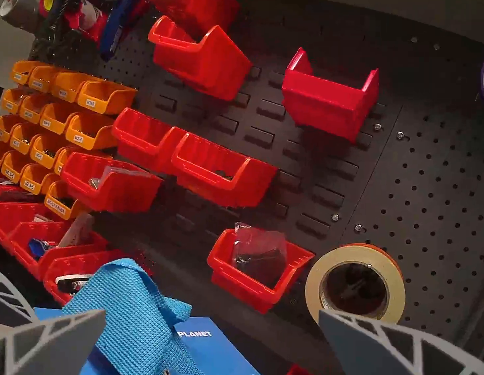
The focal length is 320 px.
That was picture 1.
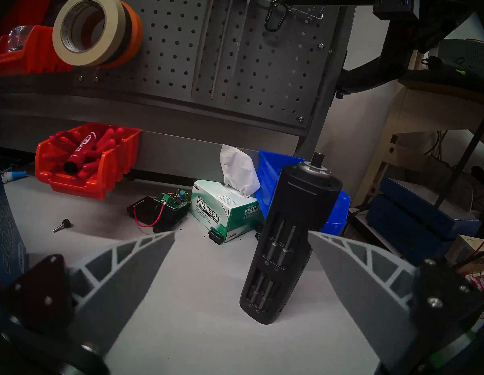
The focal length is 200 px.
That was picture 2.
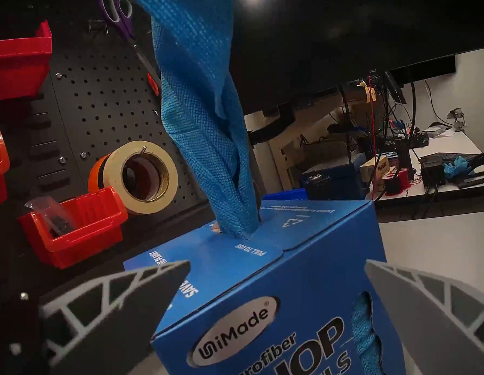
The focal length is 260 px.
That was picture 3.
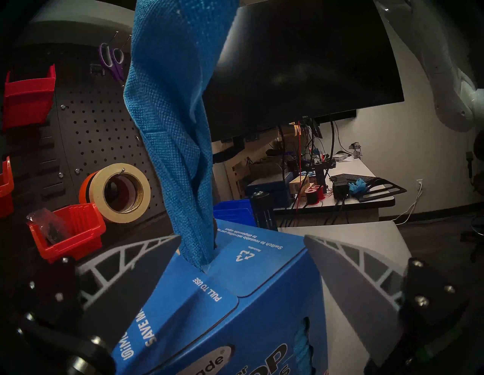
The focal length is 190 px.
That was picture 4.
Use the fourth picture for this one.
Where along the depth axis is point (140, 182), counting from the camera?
Somewhere near 36.4cm.
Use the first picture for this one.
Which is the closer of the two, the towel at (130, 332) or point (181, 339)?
That would be the towel at (130, 332).
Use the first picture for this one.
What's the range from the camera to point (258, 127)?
Depth: 57.2cm.
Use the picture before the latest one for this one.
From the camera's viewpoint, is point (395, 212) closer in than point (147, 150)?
No
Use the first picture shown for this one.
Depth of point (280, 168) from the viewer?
Close to 54.8cm.
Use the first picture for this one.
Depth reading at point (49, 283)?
I'd estimate 47.0cm.
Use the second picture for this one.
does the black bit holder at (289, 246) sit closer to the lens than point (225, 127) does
Yes
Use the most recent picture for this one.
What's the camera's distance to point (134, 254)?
Maybe 7.8cm.
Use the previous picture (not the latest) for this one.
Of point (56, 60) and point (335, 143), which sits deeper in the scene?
Point (335, 143) sits farther back.
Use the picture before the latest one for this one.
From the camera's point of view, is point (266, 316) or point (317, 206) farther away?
Point (317, 206) is deeper.
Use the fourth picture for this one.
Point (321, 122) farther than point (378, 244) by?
by 153.2cm
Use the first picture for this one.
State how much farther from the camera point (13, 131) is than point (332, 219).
I'd say 22.0cm.
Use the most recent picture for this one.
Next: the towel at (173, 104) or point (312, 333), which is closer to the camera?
The towel at (173, 104) is closer to the camera.
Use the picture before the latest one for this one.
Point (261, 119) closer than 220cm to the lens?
Yes
